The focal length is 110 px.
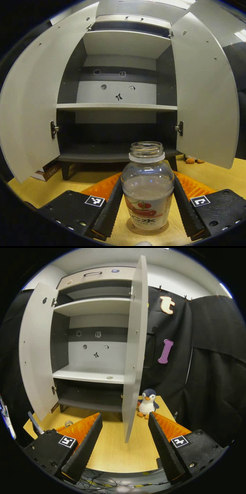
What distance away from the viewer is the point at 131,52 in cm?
55.4

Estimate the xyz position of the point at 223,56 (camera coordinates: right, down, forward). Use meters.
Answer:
(0.229, -0.200, 0.135)

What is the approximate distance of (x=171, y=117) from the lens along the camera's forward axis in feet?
1.428

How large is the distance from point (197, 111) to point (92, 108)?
1.122 ft

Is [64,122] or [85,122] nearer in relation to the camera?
[64,122]

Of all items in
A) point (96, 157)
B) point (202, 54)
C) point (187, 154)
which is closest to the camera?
point (202, 54)

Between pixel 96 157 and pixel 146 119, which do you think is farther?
pixel 146 119

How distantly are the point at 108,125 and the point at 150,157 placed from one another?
52.3 centimetres

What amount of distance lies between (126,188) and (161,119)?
492mm

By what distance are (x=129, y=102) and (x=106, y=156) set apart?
37.3 cm

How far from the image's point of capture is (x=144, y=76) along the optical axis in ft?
2.039

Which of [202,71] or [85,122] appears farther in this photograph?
[85,122]

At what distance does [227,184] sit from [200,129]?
292mm

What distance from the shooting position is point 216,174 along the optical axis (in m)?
0.297

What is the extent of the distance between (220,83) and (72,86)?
0.577 meters

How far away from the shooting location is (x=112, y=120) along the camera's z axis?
0.616 m

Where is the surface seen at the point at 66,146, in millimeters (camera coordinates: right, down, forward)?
(-258, 109, 432)

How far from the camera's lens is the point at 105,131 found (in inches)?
24.18

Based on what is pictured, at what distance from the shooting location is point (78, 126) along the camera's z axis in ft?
1.927

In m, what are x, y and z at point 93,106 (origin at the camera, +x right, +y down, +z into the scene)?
(-0.097, -0.058, 0.344)

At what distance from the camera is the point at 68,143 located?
1.521ft

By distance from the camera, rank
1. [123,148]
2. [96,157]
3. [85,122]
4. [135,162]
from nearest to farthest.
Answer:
[135,162], [96,157], [123,148], [85,122]

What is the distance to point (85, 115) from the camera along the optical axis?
589mm
